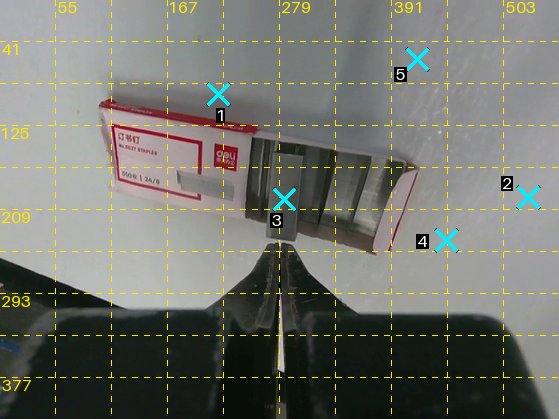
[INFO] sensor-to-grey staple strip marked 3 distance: 141 mm
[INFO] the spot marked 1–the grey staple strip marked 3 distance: 50 mm
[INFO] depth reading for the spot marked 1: 137 mm
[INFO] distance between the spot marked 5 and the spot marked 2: 66 mm
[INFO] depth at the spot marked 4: 141 mm
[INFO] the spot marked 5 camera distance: 115 mm
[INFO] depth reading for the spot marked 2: 126 mm
